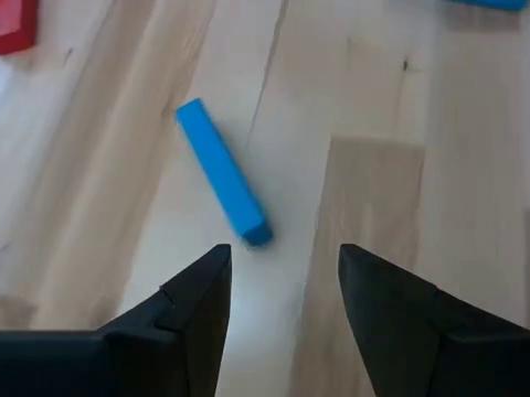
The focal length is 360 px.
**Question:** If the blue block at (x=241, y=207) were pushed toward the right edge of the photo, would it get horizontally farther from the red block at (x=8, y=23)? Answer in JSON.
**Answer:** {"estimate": "yes"}

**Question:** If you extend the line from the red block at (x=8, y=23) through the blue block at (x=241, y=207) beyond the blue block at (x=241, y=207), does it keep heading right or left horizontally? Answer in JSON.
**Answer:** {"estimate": "right"}

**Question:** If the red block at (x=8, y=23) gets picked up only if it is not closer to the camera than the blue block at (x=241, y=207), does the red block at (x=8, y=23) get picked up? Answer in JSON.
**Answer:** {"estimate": "yes"}

